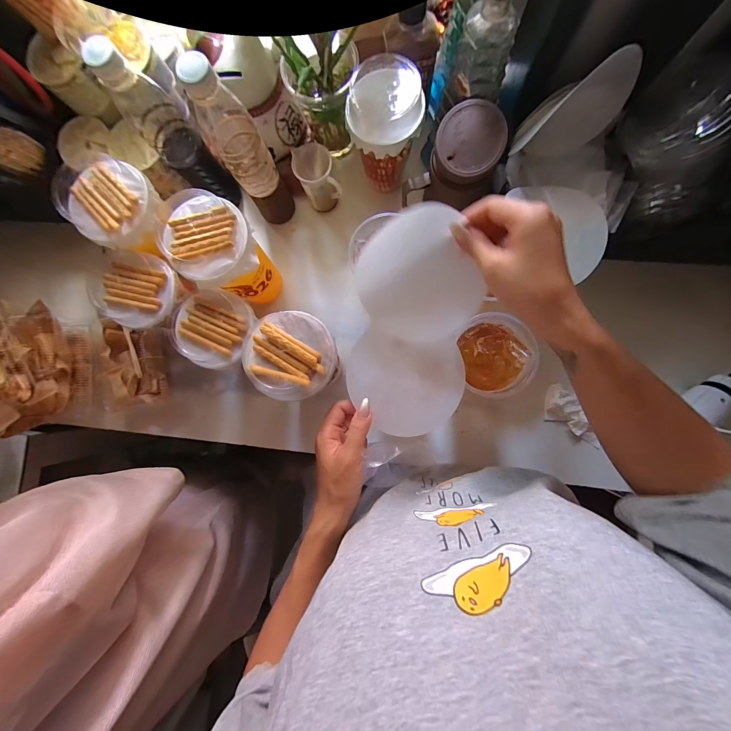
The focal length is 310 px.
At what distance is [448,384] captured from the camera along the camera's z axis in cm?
33.5

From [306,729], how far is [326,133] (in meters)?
0.598

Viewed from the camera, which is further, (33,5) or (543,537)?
(33,5)

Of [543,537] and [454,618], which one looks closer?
[454,618]

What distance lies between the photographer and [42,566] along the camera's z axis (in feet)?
0.846

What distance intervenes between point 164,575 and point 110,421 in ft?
0.811

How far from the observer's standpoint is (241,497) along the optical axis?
594 mm

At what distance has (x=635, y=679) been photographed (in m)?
0.132

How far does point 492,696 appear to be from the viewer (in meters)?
0.134

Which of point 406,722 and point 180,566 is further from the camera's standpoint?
point 180,566

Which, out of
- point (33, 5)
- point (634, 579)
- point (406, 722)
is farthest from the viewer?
point (33, 5)

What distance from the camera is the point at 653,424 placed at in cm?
23.9

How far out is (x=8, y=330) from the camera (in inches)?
15.50

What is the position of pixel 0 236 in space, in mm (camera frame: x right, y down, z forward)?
(-616, -218, 520)

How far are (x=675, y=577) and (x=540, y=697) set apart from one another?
108 millimetres

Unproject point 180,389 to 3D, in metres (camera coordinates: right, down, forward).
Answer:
(-0.290, 0.037, 0.483)

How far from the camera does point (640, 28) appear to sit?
0.952 ft

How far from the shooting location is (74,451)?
602 millimetres

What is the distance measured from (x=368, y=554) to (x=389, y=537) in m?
0.021

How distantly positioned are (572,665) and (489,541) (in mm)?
70

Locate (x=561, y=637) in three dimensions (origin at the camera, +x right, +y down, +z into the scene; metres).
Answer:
(0.096, 0.133, 0.150)

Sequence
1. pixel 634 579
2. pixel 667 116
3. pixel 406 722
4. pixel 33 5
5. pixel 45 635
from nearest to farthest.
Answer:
pixel 406 722
pixel 634 579
pixel 45 635
pixel 667 116
pixel 33 5

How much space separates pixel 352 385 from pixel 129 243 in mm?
296
